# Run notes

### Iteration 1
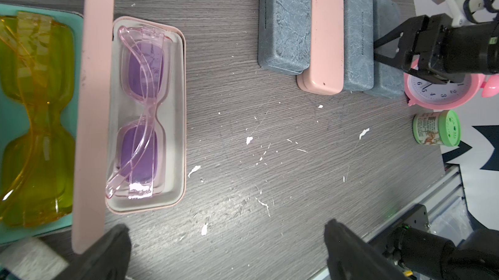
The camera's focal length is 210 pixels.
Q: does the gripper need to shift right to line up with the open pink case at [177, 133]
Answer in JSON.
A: {"value": false}

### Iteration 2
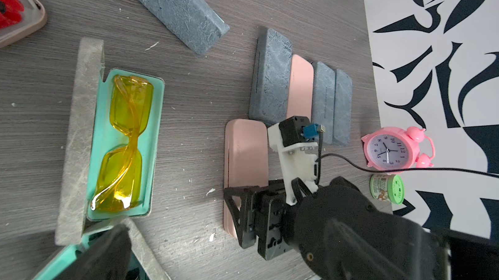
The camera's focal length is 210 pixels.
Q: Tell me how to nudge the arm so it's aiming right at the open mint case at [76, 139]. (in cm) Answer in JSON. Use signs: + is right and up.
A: {"right_cm": -11.7, "up_cm": 0.0}
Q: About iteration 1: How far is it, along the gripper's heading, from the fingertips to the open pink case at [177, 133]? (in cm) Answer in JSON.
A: {"value_cm": 12.3}
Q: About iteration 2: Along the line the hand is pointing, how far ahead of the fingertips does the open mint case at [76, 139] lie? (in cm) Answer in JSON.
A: {"value_cm": 7.7}
